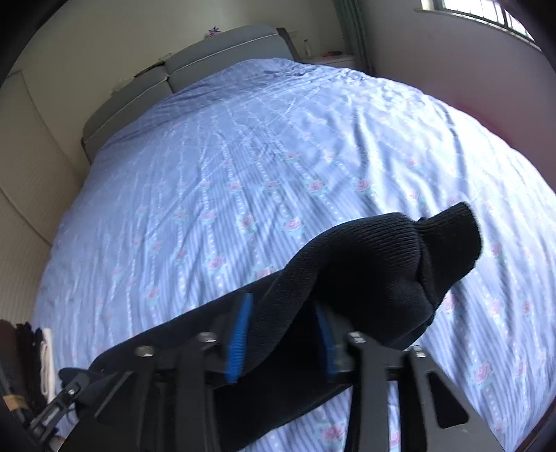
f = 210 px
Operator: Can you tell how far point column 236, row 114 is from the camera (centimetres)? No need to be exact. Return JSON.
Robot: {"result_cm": 54}
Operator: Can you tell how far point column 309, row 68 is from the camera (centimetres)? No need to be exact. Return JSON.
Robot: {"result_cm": 77}
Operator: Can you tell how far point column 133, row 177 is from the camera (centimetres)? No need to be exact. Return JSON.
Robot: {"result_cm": 50}
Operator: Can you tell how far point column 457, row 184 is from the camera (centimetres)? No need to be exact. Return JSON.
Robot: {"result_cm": 22}
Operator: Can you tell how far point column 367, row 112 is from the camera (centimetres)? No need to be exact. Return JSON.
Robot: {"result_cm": 38}
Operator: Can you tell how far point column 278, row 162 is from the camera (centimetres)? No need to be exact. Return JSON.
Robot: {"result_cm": 34}
